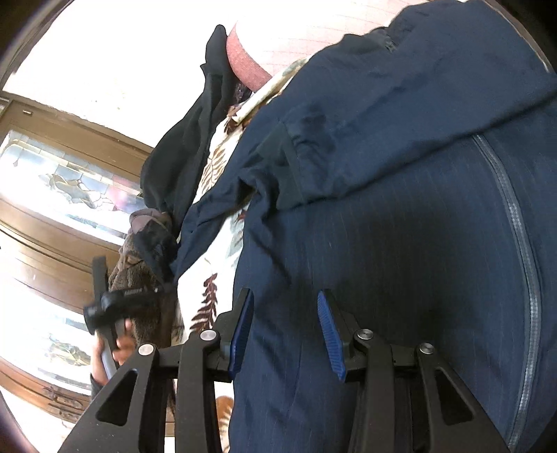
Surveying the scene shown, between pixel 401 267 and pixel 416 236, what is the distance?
21 mm

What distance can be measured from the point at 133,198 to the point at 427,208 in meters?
1.180

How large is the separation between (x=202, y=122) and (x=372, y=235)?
20.08 inches

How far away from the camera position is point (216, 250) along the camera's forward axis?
304 mm

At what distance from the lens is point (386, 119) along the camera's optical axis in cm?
13.7

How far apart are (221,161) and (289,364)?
405mm

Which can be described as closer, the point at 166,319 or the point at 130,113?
the point at 166,319

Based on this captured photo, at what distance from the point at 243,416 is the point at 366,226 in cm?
18.4

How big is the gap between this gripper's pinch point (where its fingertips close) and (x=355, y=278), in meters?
0.049

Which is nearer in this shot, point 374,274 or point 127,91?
point 374,274

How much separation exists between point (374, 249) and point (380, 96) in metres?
0.133

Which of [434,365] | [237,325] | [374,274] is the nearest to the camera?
[434,365]

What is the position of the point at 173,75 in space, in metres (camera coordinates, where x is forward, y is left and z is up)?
(0.572, 0.410, 0.617)

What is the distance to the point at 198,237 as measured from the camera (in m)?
0.346

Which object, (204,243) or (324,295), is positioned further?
(204,243)

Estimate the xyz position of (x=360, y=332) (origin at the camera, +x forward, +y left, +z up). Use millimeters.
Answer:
(76, -32, -39)

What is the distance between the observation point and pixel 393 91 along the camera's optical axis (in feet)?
0.434

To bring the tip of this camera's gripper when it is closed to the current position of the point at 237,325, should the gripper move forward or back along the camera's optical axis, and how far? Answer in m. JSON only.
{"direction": "back", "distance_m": 0.044}

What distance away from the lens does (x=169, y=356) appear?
0.066 meters

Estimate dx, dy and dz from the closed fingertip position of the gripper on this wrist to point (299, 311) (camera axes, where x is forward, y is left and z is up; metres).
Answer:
(0.023, -0.013, -0.020)

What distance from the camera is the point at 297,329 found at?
14.8 cm

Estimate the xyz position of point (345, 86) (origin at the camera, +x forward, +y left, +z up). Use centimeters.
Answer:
(17.7, -6.9, 15.7)

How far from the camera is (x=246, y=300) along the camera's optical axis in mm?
106

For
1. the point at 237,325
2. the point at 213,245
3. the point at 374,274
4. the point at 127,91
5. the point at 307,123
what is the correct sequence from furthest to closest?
the point at 127,91 → the point at 213,245 → the point at 307,123 → the point at 374,274 → the point at 237,325

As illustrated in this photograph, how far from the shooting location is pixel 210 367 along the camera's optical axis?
0.208 ft

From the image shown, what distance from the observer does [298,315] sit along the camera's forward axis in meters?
0.151

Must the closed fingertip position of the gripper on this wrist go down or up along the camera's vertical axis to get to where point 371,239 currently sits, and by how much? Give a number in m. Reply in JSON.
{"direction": "up", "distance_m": 0.034}
